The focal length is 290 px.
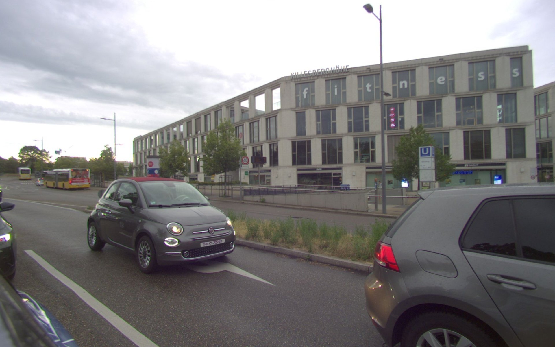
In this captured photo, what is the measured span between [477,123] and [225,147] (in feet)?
98.5

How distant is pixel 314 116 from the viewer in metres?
39.5

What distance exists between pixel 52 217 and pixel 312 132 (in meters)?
32.2

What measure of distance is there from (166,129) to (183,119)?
10.4 metres

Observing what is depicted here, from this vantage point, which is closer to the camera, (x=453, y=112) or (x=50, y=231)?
(x=50, y=231)

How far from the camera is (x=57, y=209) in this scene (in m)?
14.9

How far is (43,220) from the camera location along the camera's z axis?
10446mm

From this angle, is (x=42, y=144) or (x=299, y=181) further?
(x=42, y=144)

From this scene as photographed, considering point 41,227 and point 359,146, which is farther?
point 359,146

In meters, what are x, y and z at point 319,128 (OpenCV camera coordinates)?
(6.41, -5.80, 39.50)

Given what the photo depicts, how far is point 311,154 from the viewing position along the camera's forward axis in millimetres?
39679

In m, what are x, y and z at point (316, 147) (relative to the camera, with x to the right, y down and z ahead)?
(5.89, -3.35, 39.27)

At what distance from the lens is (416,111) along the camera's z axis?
1405 inches

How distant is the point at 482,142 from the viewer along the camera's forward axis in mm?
33556

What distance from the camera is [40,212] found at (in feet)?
44.2

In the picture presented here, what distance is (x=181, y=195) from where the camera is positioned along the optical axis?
5840mm

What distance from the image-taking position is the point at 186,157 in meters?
30.5

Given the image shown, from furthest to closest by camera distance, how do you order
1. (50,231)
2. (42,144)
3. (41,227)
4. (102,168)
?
1. (42,144)
2. (102,168)
3. (41,227)
4. (50,231)

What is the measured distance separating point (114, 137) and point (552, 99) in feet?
217

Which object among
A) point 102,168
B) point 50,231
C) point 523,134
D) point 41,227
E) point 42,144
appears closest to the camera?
point 50,231

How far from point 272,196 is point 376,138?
22893 mm

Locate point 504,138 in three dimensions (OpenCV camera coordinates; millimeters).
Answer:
(26342, -3761, 32806)

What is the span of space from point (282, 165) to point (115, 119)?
23959mm
